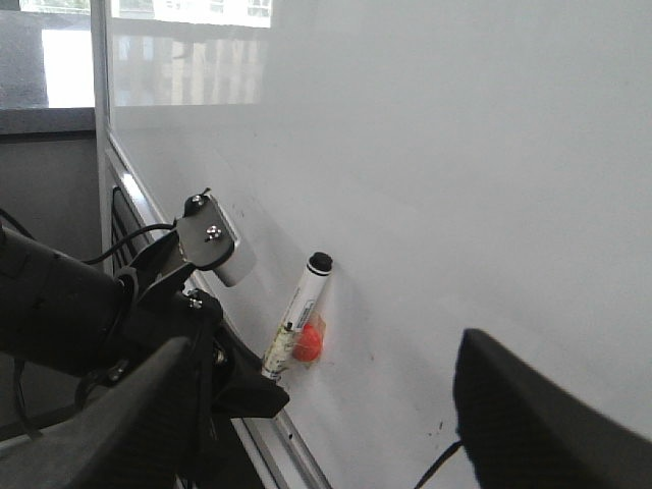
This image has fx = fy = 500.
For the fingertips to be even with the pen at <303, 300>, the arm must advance 191 mm.
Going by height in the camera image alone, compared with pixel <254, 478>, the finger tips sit higher.
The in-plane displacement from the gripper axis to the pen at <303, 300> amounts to 15 mm to the left and 84 mm down.
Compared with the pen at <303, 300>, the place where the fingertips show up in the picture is lower.
